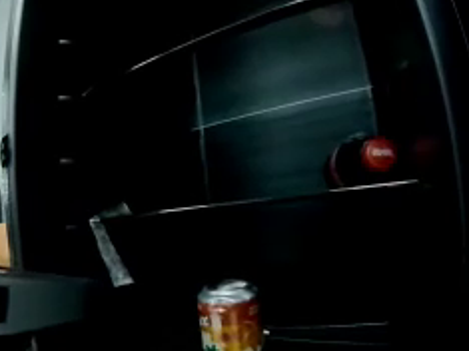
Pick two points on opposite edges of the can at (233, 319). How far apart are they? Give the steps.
True size ≈ 5.6 cm
Edges: (201, 324), (258, 317)
Size in pixels = √((258 - 201)² + (324 - 317)²) = 57 px
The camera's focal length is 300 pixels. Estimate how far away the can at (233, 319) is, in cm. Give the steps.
Distance from the camera = focal length × true size / size in pixels = 300 × 5.6 / 57 = 29.5 cm
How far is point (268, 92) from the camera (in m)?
0.44
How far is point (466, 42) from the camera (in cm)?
8.6
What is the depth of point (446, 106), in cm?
9.5
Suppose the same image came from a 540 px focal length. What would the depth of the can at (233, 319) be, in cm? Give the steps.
Distance from the camera = focal length × true size / size in pixels = 540 × 5.6 / 57 = 53.1 cm
